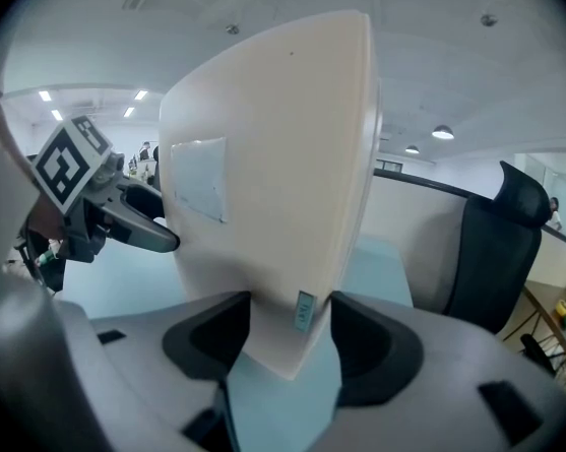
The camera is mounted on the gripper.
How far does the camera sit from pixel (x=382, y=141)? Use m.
Around 4.639 m.

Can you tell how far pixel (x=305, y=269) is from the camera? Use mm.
74 mm or so.

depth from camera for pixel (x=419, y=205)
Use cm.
Roughly 44.0 cm from the viewpoint.

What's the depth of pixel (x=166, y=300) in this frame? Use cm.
Pixel (x=166, y=300) sits about 24.6 cm away.

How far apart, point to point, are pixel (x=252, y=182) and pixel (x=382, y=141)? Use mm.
~6711 mm

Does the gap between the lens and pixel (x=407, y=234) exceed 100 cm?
No.

